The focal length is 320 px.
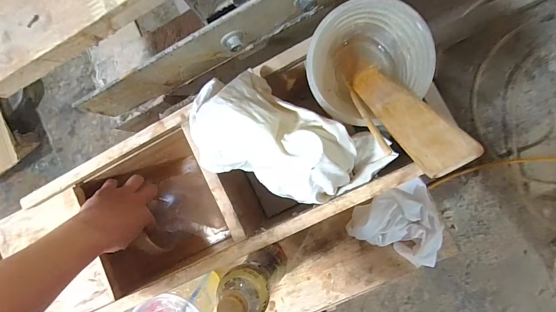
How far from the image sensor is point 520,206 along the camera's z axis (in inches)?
39.38

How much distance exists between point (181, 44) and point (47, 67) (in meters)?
0.11

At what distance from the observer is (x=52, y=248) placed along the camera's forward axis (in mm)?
303

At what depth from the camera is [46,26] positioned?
231 mm

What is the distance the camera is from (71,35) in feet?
0.74

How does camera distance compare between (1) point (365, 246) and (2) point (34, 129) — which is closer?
(1) point (365, 246)

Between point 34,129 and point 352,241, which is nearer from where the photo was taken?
point 352,241

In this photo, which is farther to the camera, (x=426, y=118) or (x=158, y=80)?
(x=158, y=80)

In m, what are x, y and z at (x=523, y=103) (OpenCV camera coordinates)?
(0.735, -0.157, 0.989)

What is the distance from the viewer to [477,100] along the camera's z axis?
3.300ft

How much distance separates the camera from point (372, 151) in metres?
0.36

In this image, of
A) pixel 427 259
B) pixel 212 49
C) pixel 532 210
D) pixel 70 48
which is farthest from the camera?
pixel 532 210

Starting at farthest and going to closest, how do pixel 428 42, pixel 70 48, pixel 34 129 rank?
pixel 34 129
pixel 428 42
pixel 70 48

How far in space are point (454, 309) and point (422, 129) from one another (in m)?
1.02

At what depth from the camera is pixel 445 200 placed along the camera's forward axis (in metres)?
1.03

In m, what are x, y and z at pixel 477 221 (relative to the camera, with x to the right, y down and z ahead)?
(0.621, 0.204, 1.021)

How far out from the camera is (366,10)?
303 millimetres

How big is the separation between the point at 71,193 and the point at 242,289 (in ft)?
0.83

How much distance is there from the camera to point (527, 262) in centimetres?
100.9

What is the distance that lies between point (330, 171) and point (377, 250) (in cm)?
29.2

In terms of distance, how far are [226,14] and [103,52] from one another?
0.664ft

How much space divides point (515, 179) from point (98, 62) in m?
1.15

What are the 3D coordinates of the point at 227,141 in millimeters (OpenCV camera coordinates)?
(-49, -13, 305)
